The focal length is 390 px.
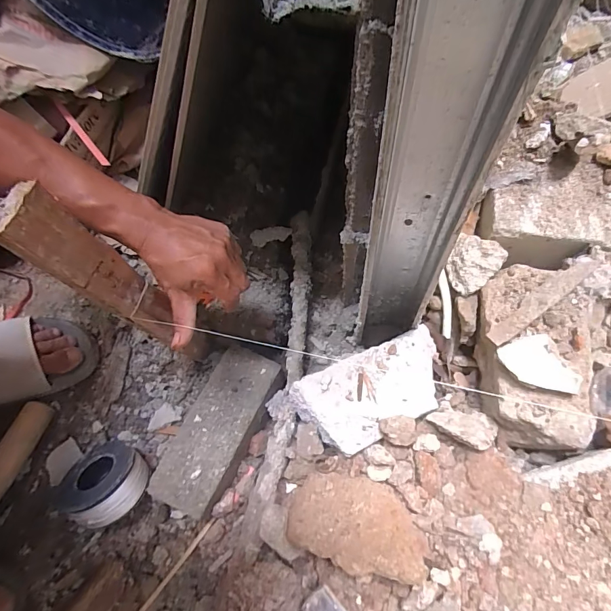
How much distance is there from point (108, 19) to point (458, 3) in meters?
0.56

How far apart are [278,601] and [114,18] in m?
0.75

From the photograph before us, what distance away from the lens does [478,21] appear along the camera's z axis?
19.0 cm

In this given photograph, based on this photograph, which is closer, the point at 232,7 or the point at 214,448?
the point at 214,448

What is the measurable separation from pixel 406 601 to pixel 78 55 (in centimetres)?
75.0

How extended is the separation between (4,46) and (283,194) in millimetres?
404

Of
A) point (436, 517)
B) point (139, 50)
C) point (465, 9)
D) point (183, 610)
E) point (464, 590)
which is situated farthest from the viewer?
point (139, 50)

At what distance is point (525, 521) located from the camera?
1.147 feet

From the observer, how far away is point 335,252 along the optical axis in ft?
1.99

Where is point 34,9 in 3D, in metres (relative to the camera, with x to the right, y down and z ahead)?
(-0.358, -0.394, 0.534)

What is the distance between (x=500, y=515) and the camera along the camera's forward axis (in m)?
0.36

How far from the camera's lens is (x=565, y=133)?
0.46 metres

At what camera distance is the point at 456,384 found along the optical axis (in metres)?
0.47

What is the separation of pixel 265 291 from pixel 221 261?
207 mm

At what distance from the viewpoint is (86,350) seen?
566mm

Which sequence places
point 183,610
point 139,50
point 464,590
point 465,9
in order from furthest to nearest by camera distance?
point 139,50 → point 183,610 → point 464,590 → point 465,9

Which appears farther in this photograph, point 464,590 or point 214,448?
point 214,448

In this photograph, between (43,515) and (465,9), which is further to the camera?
(43,515)

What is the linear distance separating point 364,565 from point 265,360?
26.1cm

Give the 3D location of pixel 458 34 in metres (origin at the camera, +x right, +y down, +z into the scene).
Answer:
(0.082, -0.144, 0.197)

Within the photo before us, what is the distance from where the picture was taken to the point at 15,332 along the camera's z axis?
540 mm

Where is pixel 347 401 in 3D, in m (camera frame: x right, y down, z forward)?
(0.046, 0.101, 0.408)

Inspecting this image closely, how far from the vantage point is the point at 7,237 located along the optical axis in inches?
10.25
